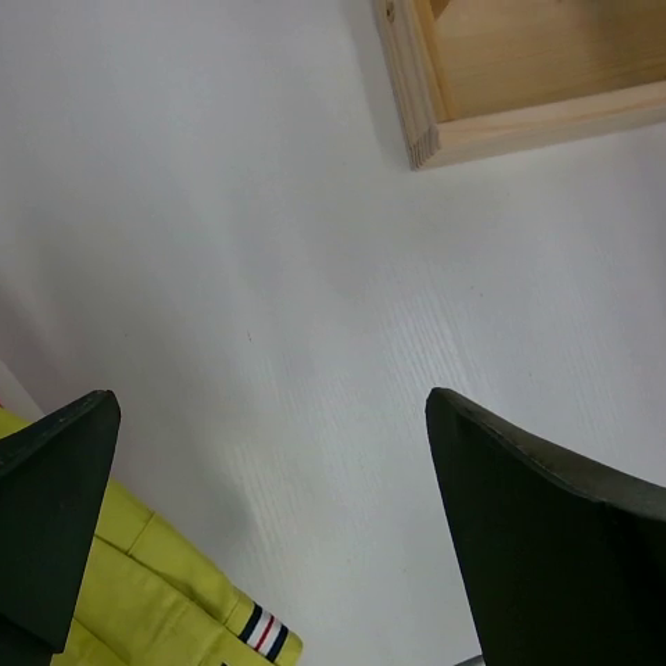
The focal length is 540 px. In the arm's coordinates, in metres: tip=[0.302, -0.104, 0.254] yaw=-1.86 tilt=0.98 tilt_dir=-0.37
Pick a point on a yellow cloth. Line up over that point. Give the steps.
Yellow cloth: at (156, 604)
Where the gripper would land: (238, 395)
Offset right in the picture ≈ -0.043 m
Offset up in the picture ≈ -0.092 m
Picture right, in the arm's axes = (cos(yaw), sin(yaw)) = (cos(-1.86), sin(-1.86)) = (-0.285, -0.958)
Picture up, in the arm's axes = (-sin(yaw), cos(yaw)) = (0.958, -0.285)
Move = offset right × picture right + offset up × picture up = -0.043 × (-0.285, -0.958) + (-0.092) × (0.958, -0.285) = (-0.076, 0.067) m
Goal = tip + move = (0.302, -0.104) + (-0.076, 0.067) = (0.226, -0.037) m
Length of the move = √((-0.076)² + 0.067²) = 0.101 m
Lined up already (within 0.02 m)? 0.101 ≥ 0.02, so no
